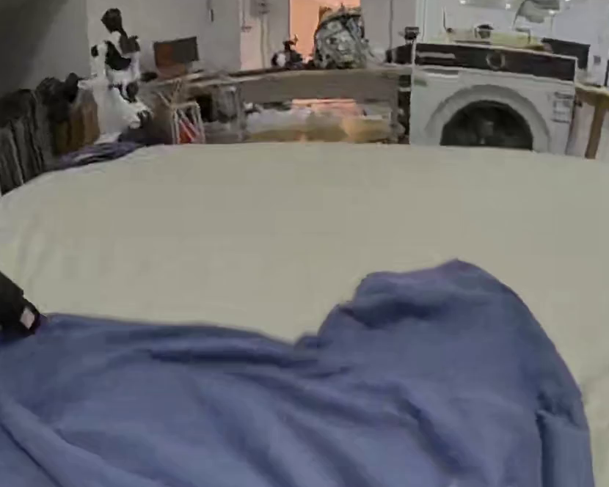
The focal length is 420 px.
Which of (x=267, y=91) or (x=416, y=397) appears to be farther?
(x=267, y=91)

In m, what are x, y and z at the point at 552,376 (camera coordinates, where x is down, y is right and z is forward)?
(0.094, 0.177, 0.252)

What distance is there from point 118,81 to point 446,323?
166.49 inches

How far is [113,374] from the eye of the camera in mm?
352

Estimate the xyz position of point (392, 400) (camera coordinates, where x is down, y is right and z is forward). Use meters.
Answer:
(0.110, 0.059, 0.272)

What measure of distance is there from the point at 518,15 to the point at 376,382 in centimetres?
834.6

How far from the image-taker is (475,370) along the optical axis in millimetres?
278

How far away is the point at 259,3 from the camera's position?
6016mm

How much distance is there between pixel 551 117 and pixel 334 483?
4.891 feet

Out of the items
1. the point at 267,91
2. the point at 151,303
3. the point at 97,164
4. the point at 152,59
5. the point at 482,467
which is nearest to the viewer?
the point at 482,467

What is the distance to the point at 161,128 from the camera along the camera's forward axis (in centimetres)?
400.7

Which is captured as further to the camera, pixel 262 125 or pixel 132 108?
pixel 132 108

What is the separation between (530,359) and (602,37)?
27.634ft

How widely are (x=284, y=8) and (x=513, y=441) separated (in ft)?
23.22

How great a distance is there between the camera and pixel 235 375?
328 millimetres

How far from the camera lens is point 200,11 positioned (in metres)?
5.89

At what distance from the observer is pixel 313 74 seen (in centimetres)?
164.6

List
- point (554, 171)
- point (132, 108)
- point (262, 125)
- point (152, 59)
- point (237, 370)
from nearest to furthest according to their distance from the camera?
1. point (237, 370)
2. point (554, 171)
3. point (262, 125)
4. point (132, 108)
5. point (152, 59)

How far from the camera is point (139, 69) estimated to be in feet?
13.02

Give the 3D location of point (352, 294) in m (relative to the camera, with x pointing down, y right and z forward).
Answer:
(0.051, 0.048, 0.420)

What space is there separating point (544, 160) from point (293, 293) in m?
0.76

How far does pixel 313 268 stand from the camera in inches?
18.90

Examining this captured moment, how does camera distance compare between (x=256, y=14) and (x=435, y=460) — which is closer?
(x=435, y=460)
